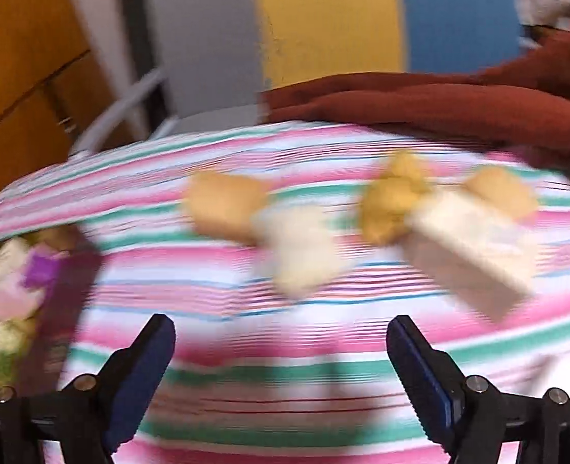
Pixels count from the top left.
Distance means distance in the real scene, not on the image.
distance from pixel [349, 58] to pixel [376, 243]? A rough figure will do. Tell me briefly.

Approximately 703 mm.

distance from pixel [422, 407] to pixel [376, 219]? A rough figure will do. Tell me briefly.

Approximately 175 mm.

distance from pixel [56, 197] to pixel [148, 307]? A rough figure will do. Tell me briefly.

Approximately 368 mm.

farther from camera: pixel [422, 407] than pixel [28, 216]? Write 1 for yes and 0 for no.

0

